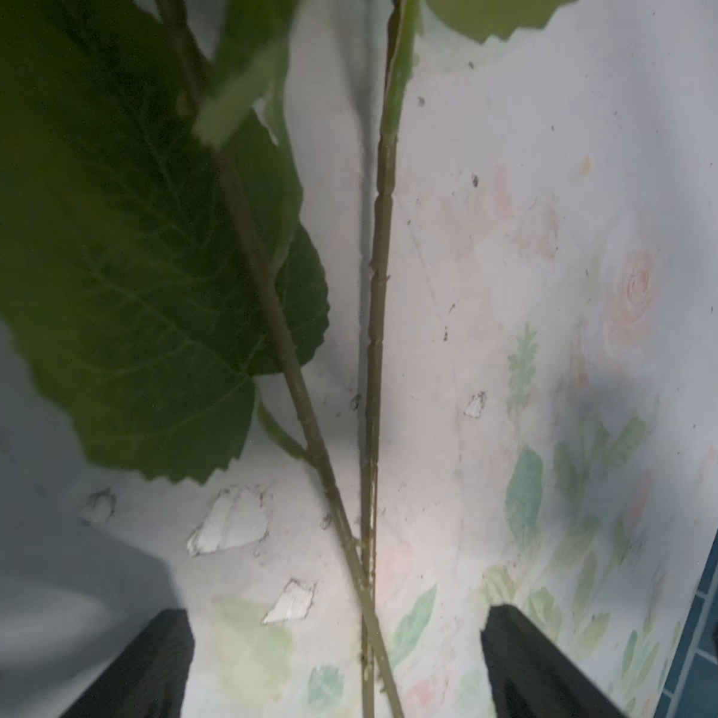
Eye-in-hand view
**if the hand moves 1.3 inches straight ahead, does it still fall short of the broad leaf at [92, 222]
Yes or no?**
no

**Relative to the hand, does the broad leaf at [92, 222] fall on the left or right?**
left

